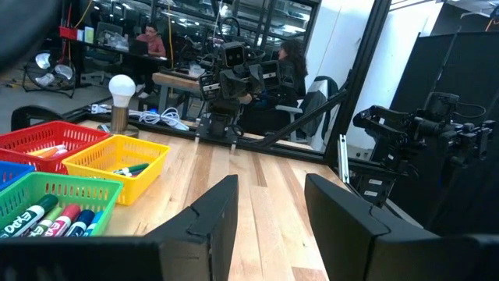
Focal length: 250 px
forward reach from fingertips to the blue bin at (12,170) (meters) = 0.197
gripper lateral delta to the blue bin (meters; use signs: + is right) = -0.322
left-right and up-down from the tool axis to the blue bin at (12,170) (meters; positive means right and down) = (-0.322, 0.090)
